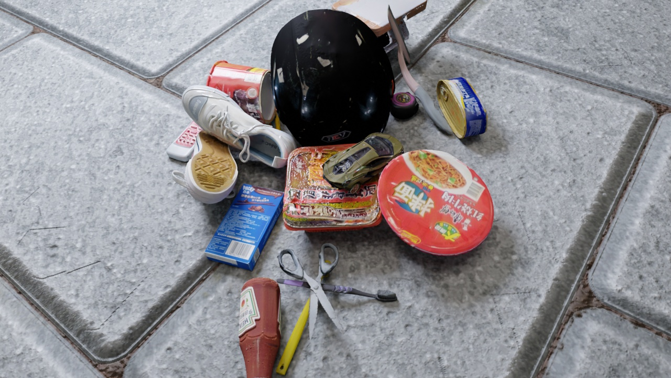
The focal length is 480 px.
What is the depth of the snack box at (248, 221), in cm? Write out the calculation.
Endpoints: (264, 188), (227, 264)
Real size ≈ 14.9 cm
Size in the image = √((264 − 227)² + (264 − 188)²) = 85 px
Distance from the camera = focal length × real size ÷ size in the image = 480 × 14.9 ÷ 85 = 84.1 cm
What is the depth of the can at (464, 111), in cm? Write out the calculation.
Endpoints: (448, 79), (475, 135)
Real size ≈ 12.4 cm
Size in the image = √((475 − 448)² + (135 − 79)²) = 62 px
Distance from the camera = focal length × real size ÷ size in the image = 480 × 12.4 ÷ 62 = 96.0 cm
